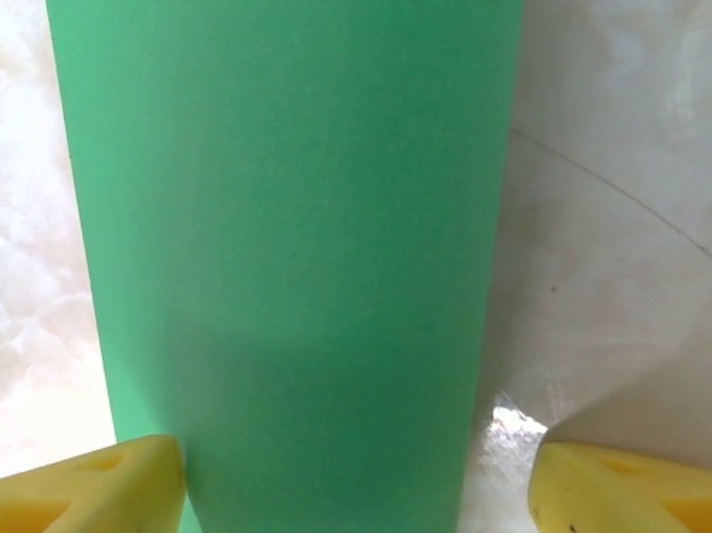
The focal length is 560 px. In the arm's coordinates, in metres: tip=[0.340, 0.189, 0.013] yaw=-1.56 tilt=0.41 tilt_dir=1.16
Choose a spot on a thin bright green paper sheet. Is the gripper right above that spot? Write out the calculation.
Thin bright green paper sheet: at (285, 75)
Where the gripper would land: (367, 461)
Offset right in the image: about -0.005 m
Offset up in the image: about 0.061 m
Image right, in the arm's axes = (cos(yaw), sin(yaw)) = (cos(-1.56), sin(-1.56)) = (0.011, -1.000)
Image up, in the arm's axes = (-sin(yaw), cos(yaw)) = (1.000, 0.011)
Move = offset right * image right + offset up * image up = -0.005 * (0.011, -1.000) + 0.061 * (1.000, 0.011) = (0.061, 0.006) m
Goal = tip + move = (0.340, 0.189) + (0.061, 0.006) = (0.401, 0.195) m
Length of the move = sqrt(0.061^2 + 0.006^2) = 0.061 m
Lined up (within 0.02 m)? 0.061 >= 0.02, so no
